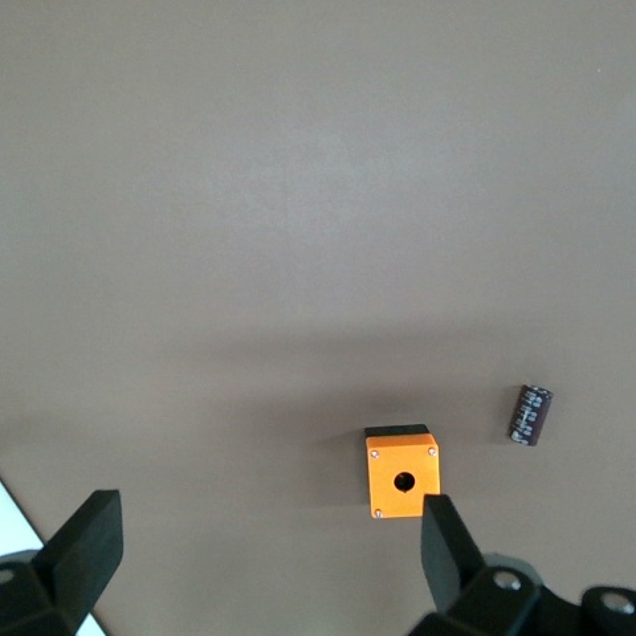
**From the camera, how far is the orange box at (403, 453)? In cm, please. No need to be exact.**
Close to 53 cm.

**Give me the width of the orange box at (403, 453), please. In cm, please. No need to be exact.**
Around 7 cm across.

